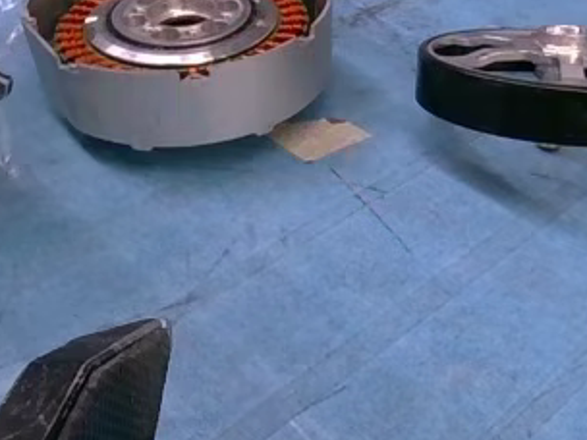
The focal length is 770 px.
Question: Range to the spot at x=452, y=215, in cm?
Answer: The distance from the camera to the spot at x=452, y=215 is 21.2cm.

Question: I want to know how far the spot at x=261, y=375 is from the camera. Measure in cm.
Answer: The camera sees the spot at x=261, y=375 at a depth of 17.3cm.

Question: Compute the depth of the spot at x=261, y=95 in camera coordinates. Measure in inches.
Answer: Seen from the camera, the spot at x=261, y=95 lies at a depth of 8.7in.

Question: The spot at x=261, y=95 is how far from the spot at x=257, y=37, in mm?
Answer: The spot at x=257, y=37 and the spot at x=261, y=95 are 23mm apart.

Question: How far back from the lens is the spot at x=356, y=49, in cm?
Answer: The camera sees the spot at x=356, y=49 at a depth of 28.4cm.

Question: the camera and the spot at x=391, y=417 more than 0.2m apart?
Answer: No.

